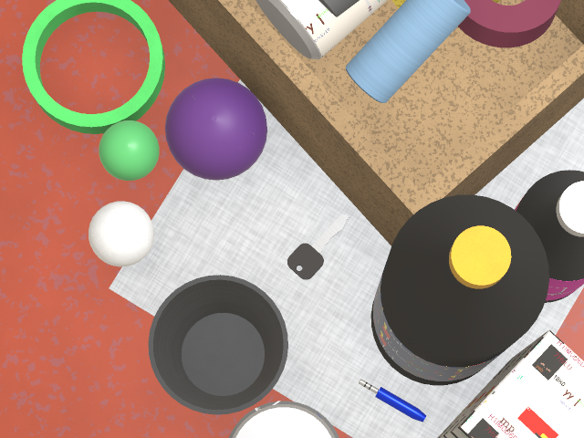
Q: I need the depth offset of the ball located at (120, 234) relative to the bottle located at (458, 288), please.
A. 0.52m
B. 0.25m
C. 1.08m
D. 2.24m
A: B. 0.25m
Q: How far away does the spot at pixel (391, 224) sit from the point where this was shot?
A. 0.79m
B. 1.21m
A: B. 1.21m
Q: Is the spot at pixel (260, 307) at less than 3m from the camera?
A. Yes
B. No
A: A. Yes
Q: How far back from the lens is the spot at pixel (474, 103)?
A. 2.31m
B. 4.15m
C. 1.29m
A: C. 1.29m
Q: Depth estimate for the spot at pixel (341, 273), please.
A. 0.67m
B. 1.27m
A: B. 1.27m
